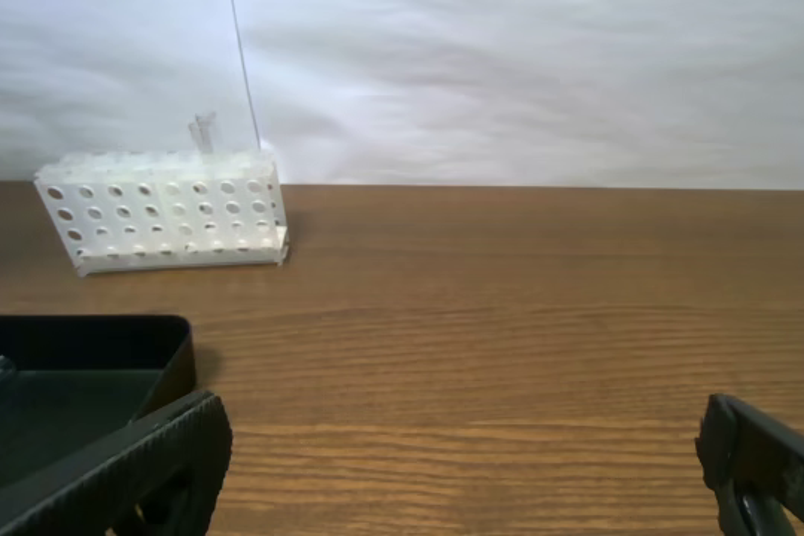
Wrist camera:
Prompt: Is the black tray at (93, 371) on the gripper's right or left side?
Response: left

Prompt: I need the approach-axis distance from the fingertips to the black tray.
Response: 18.4 cm

